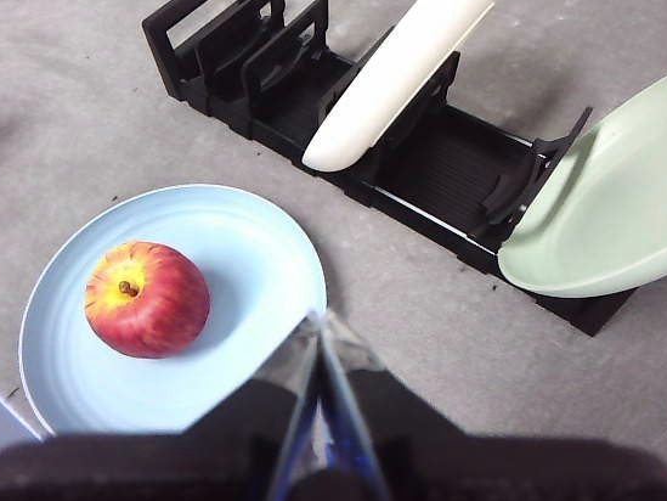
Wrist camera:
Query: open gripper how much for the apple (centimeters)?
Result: around 7 centimeters
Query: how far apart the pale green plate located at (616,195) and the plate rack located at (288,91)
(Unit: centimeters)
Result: around 28 centimeters
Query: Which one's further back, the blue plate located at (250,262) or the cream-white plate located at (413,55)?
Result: the blue plate
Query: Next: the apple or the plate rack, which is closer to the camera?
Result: the apple
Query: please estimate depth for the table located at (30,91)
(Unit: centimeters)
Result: around 52 centimeters
